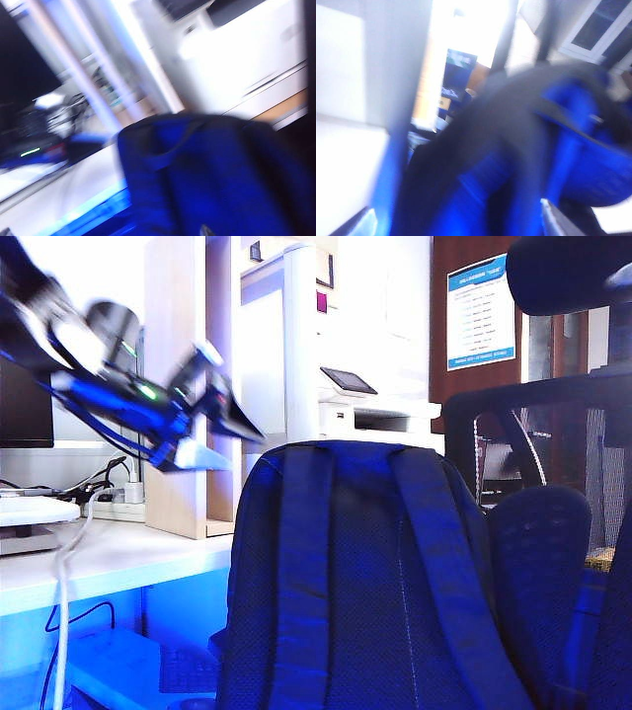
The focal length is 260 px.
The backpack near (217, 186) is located 326mm from the end effector's fingertips.
